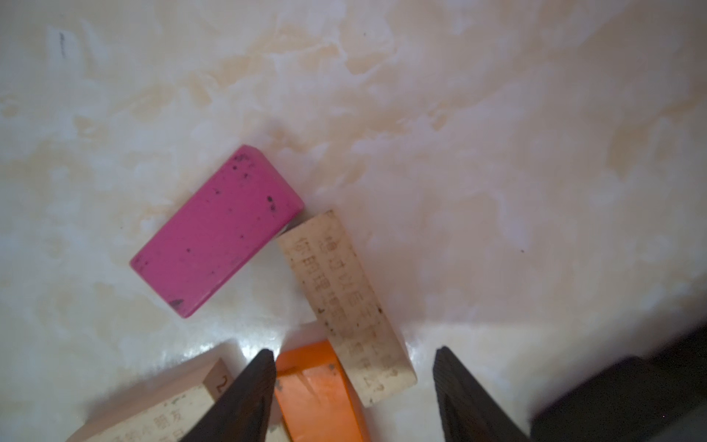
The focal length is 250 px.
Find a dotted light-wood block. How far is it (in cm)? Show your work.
Position in the image: (317, 247)
Edges: (304, 222), (394, 394)
Size in the image = sqrt((394 - 304)**2 + (394 - 222)**2) = 194 px
Real size ~ 7.5 cm
Distance = focal length * real size / size in the image = 250 * 7.5 / 194 = 9.7 cm
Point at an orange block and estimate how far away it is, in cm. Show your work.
Position in the image: (317, 399)
Edges: (281, 409), (353, 389)
Size in the image = sqrt((353 - 281)**2 + (409 - 389)**2) = 75 px
Real size ~ 3.0 cm
Distance = focal length * real size / size in the image = 250 * 3.0 / 75 = 10.0 cm
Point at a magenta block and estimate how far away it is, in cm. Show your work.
Position in the image: (241, 207)
Edges: (156, 292), (277, 172)
Size in the image = sqrt((277 - 156)**2 + (292 - 172)**2) = 170 px
Real size ~ 6.2 cm
Distance = focal length * real size / size in the image = 250 * 6.2 / 170 = 9.1 cm
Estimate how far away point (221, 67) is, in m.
0.094
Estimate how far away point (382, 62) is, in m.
0.095
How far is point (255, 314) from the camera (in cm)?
11.1
